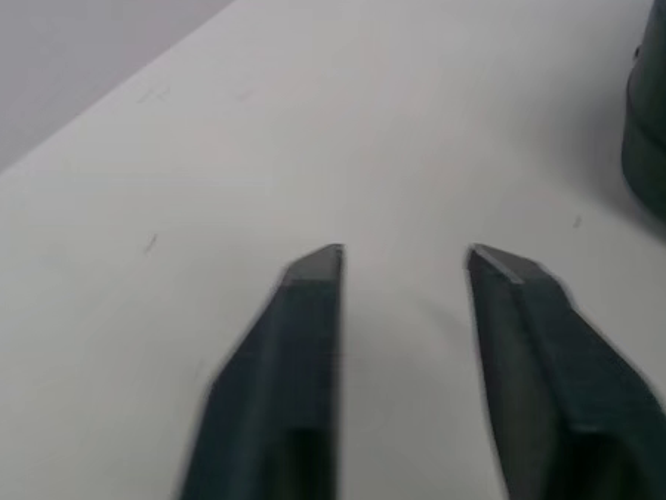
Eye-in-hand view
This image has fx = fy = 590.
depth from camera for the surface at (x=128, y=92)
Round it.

24 cm from the camera.

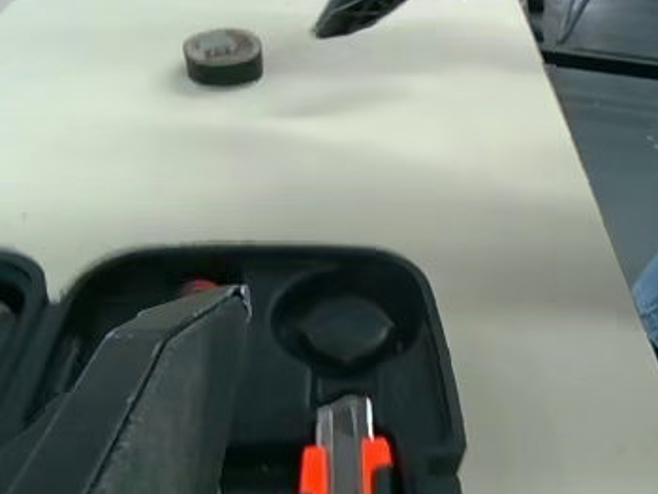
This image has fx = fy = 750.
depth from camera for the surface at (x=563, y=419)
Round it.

27 cm from the camera.

